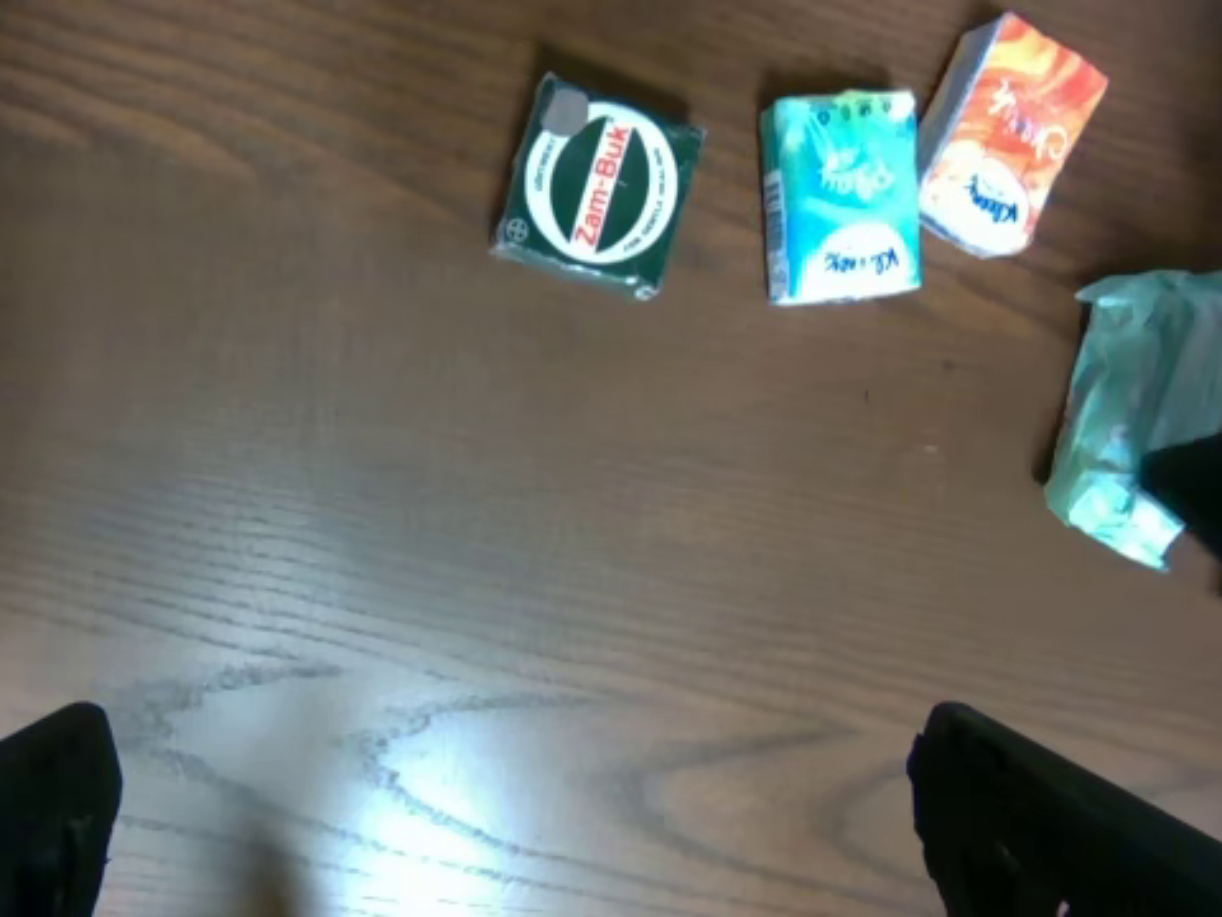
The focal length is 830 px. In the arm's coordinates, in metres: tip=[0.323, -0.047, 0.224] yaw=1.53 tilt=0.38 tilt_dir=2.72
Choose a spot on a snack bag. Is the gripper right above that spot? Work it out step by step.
Snack bag: pixel (1019, 92)
Spot straight below the gripper: (416, 483)
Offset right in the image ~ 0.220 m
Offset up in the image ~ 0.148 m
Image right, in the arm's axes = (cos(yaw), sin(yaw)) = (cos(1.53), sin(1.53)) = (0.041, 0.999)
Image up, in the arm's axes = (-sin(yaw), cos(yaw)) = (-0.999, 0.041)
Move = offset right * image right + offset up * image up = 0.220 * (0.041, 0.999) + 0.148 * (-0.999, 0.041) = (-0.139, 0.226) m
Target = tip + move = (0.323, -0.047) + (-0.139, 0.226) = (0.184, 0.179) m
Length of the move = sqrt((-0.139)**2 + 0.226**2) = 0.265 m
Lined up (within 0.02 m)? 0.265 >= 0.02, so no
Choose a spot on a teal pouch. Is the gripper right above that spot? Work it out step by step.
Teal pouch: pixel (1149, 393)
Spot straight below the gripper: (416, 483)
Offset right in the image ~ 0.301 m
Offset up in the image ~ 0.036 m
Image right, in the arm's axes = (cos(yaw), sin(yaw)) = (cos(1.53), sin(1.53)) = (0.041, 0.999)
Image up, in the arm's axes = (-sin(yaw), cos(yaw)) = (-0.999, 0.041)
Move = offset right * image right + offset up * image up = 0.301 * (0.041, 0.999) + 0.036 * (-0.999, 0.041) = (-0.024, 0.302) m
Target = tip + move = (0.323, -0.047) + (-0.024, 0.302) = (0.299, 0.255) m
Length of the move = sqrt((-0.024)**2 + 0.302**2) = 0.303 m
Lined up (within 0.02 m)? 0.303 >= 0.02, so no
